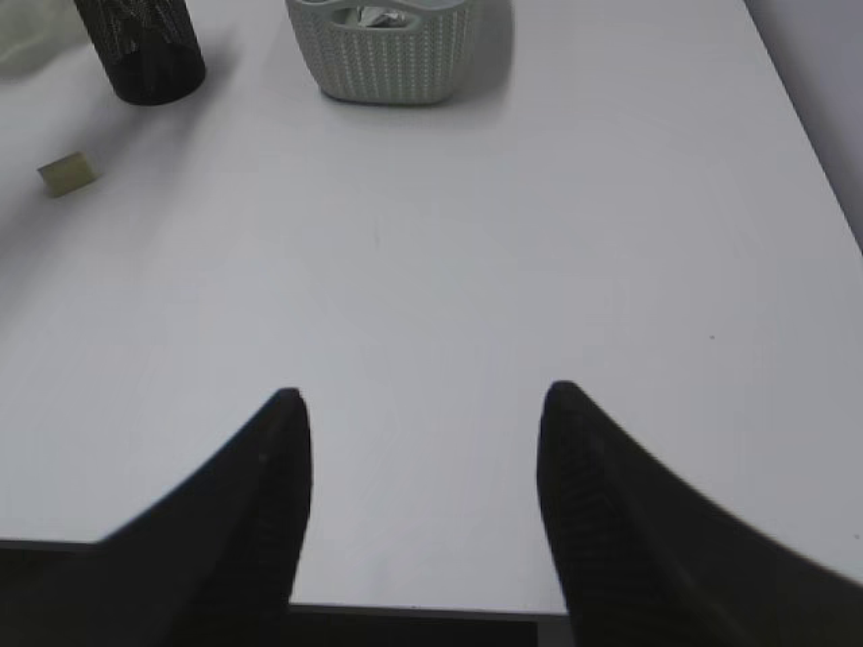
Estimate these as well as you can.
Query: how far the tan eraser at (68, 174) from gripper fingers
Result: About 0.448 m straight-line.
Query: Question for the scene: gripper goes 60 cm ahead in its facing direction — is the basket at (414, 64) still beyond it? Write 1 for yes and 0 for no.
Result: 0
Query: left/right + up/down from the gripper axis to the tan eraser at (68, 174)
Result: The gripper should go 0.247 m to the left and 0.041 m down.
